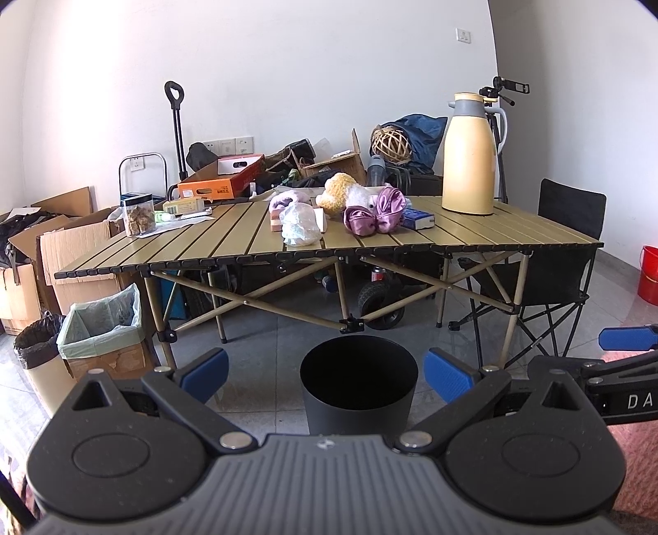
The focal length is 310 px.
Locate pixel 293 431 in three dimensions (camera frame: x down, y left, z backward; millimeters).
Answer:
(400, 88, -714)

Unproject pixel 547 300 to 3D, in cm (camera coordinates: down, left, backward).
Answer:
(7.3, -64.0, -72.9)

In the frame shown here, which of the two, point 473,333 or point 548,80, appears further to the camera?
point 548,80

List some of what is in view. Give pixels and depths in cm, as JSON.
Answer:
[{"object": "counter", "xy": [473, 239], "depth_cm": 50.5}]

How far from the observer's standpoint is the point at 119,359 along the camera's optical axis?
536mm

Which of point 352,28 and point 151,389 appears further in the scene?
point 352,28

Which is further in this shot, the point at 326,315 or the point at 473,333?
the point at 326,315

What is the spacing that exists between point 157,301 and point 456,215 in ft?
2.319

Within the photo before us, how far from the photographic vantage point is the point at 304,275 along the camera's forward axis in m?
0.566

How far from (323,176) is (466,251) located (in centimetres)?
64.7

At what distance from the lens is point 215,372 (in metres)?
0.117

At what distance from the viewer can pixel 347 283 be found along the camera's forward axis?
152.1cm

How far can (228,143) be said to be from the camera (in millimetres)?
1364

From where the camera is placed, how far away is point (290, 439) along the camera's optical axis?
5.9 cm

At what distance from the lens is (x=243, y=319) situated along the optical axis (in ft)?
4.052

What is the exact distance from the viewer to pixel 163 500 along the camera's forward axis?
3.7 cm

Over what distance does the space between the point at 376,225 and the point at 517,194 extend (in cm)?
226.0

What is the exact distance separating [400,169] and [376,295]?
451 mm
